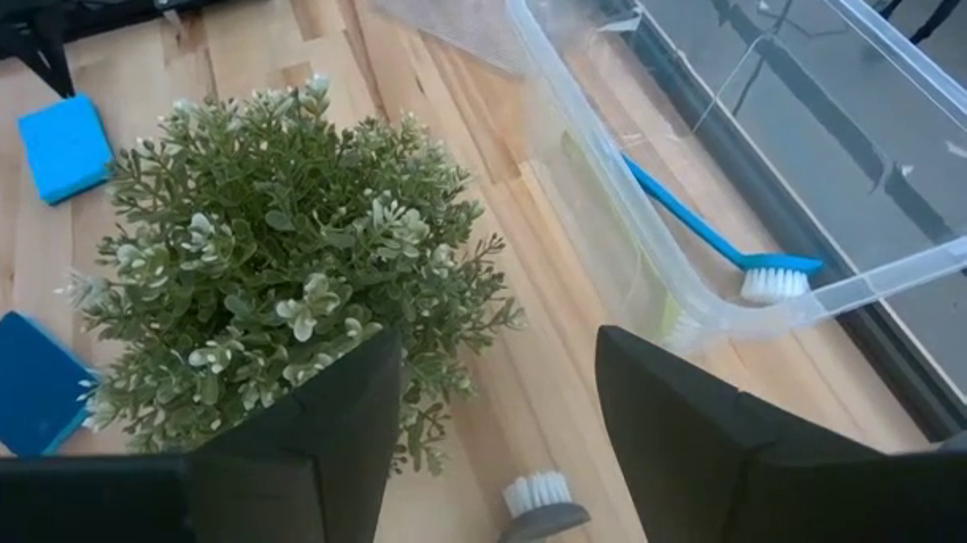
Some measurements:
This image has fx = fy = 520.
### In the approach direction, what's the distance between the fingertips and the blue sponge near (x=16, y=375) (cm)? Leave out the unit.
21.0

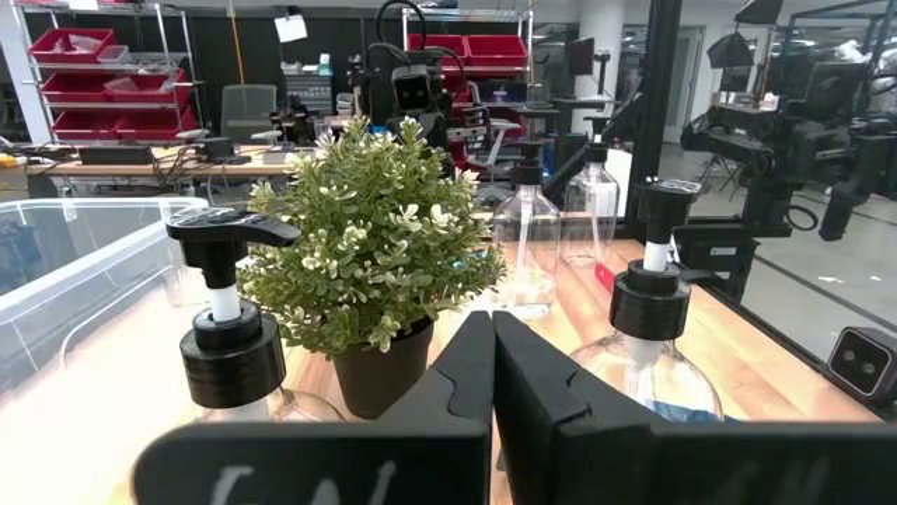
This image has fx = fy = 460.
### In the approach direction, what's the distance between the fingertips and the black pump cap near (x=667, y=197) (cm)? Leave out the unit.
7.4

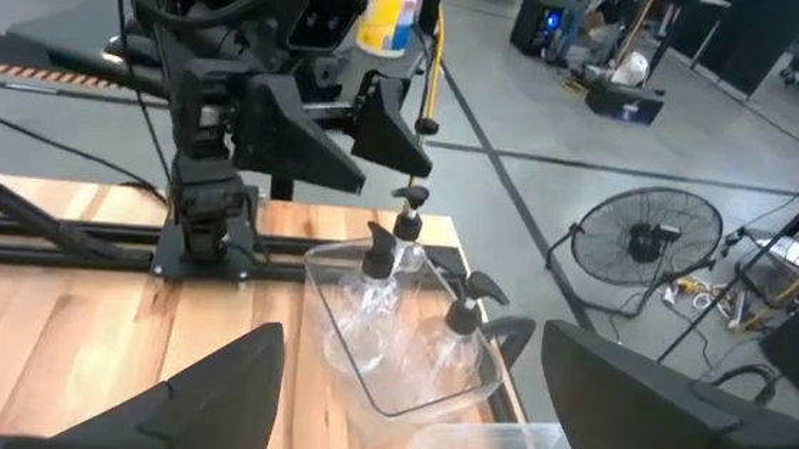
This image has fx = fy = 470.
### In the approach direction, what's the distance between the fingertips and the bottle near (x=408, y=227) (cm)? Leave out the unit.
40.8

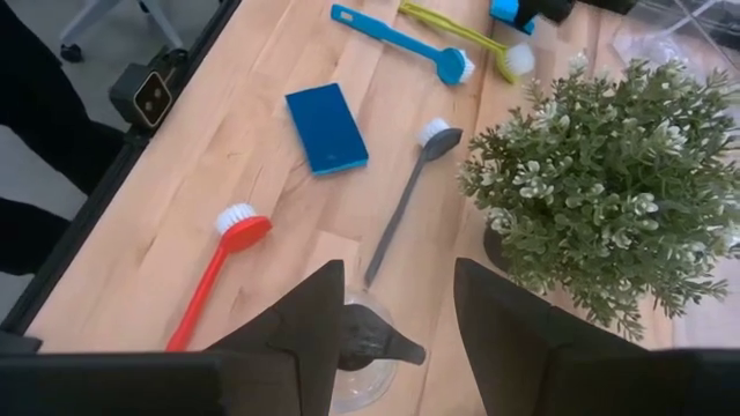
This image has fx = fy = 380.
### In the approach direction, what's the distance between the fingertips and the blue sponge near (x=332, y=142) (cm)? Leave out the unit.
30.7

